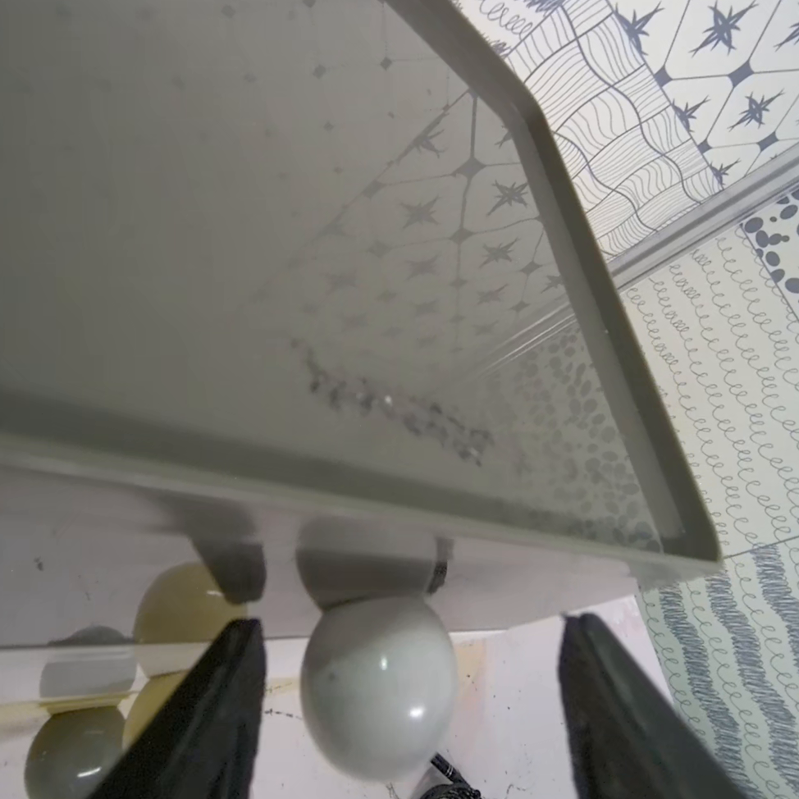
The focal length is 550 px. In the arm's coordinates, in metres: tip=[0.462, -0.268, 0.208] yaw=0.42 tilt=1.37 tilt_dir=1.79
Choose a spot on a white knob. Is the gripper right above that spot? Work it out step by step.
White knob: pixel (376, 683)
Spot straight below the gripper: (413, 648)
Offset right in the picture ≈ -0.006 m
Offset up in the picture ≈ -0.006 m
Picture right, in the arm's axes = (cos(yaw), sin(yaw)) = (cos(0.42), sin(0.42)) = (0.913, 0.408)
Picture up, in the arm's axes = (-sin(yaw), cos(yaw)) = (-0.408, 0.913)
Move = offset right * picture right + offset up * picture up = -0.006 * (0.913, 0.408) + (-0.006) * (-0.408, 0.913) = (-0.003, -0.008) m
New position = tip + move = (0.462, -0.268) + (-0.003, -0.008) = (0.459, -0.276) m
Distance to move = sqrt((-0.003)^2 + (-0.008)^2) = 0.009 m
Lined up (within 0.02 m)? 0.009 < 0.02, so yes
